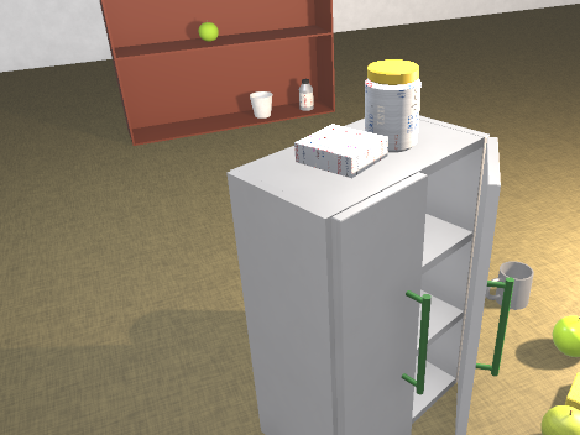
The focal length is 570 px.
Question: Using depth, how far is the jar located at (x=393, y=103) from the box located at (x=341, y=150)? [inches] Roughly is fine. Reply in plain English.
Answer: Roughly 3 inches.

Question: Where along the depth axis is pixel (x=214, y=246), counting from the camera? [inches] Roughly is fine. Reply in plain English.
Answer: About 56 inches from the camera.

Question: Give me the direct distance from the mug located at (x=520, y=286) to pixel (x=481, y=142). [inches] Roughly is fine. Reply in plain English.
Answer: About 19 inches apart.

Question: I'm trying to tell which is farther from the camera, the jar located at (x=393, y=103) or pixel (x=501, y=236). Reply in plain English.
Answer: Pixel (x=501, y=236), I'd say.

